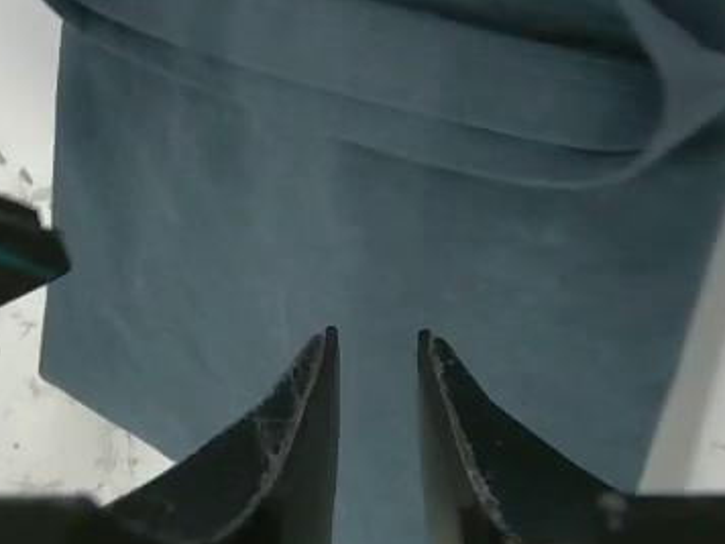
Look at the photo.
Relative to the cloth at 412,221, how far back does the spot at pixel 19,82 sit? Roughly 4.2 inches farther from the camera.
Report the depth value at the spot at pixel 573,178. Estimated at 7.1 inches.
Please tell me the depth of the spot at pixel 216,64 as seen from the camera. Maybe 9.1 inches.
Depth ordering question: the spot at pixel 595,457 in front of the spot at pixel 115,369 relative to the camera? Write 1 for yes and 0 for no. 1
need distance the cloth at 412,221 to the spot at pixel 573,178 I get 2.1 inches.
camera distance: the spot at pixel 247,500 less than the spot at pixel 233,333? Write 1 for yes and 0 for no. 1
Any idea how far the spot at pixel 19,82 is from the spot at pixel 115,369? I'd say 4.9 inches.
